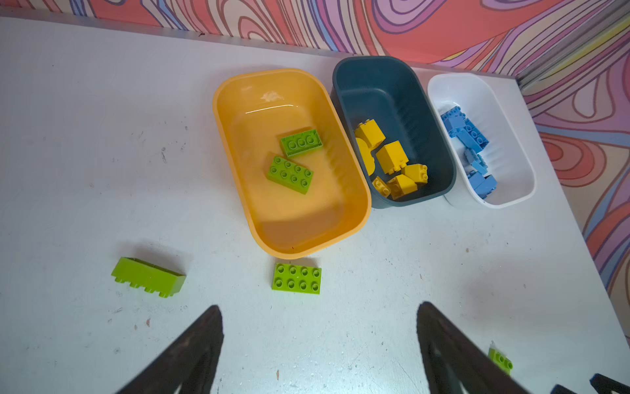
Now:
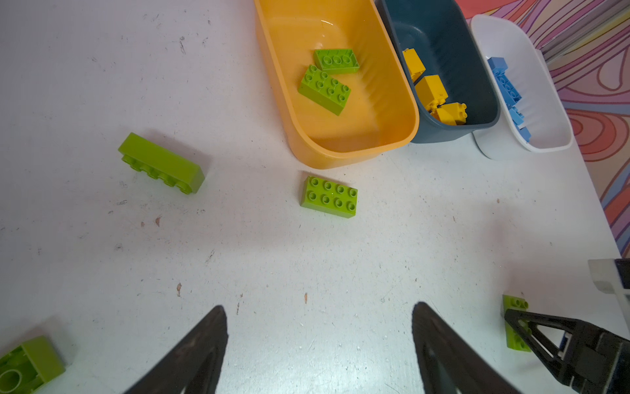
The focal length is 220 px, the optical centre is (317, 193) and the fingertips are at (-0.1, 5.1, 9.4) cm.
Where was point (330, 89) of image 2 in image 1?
[294, 176]
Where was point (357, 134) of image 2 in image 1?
[324, 209]
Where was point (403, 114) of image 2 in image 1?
[359, 194]
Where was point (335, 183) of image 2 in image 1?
[300, 266]
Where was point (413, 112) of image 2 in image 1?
[365, 194]
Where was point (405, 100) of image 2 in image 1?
[358, 181]
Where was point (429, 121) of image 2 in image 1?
[382, 201]
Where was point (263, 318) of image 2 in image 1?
out of view
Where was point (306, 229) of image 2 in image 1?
[277, 309]
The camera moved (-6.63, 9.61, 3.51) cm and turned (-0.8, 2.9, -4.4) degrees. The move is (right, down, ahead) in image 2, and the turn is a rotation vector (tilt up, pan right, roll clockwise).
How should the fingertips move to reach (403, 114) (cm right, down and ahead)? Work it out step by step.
Same point in image 1: (359, 194)
Lens distortion: small, but non-square pixels can throw off triangulation
Depth by eye ≈ 28.2 cm
Right of the camera ≈ 11.1 cm
Down from the camera ≈ -9.4 cm
Offset = (right, down, depth) - fingertips = (11.1, -9.4, 28.2) - (-0.1, 5.1, 9.4) = (11.2, -14.5, 18.8) cm
Is that point where the fingertips would close? no
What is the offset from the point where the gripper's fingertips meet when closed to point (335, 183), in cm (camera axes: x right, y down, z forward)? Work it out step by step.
Same point in image 1: (300, 266)
Lens distortion: small, but non-square pixels can throw off triangulation
Depth by eye ≈ 26.1 cm
Right of the camera = (x - centre x) × depth / focal length = (335 - 317) × 26.1 / 220 = 2.1 cm
Down from the camera = (y - centre y) × depth / focal length = (183 - 193) × 26.1 / 220 = -1.2 cm
Offset = (right, down, depth) - fingertips = (2.1, -1.2, 26.1) - (-0.1, 5.1, 9.4) = (2.2, -6.3, 16.7) cm
Is that point where the fingertips would close? no
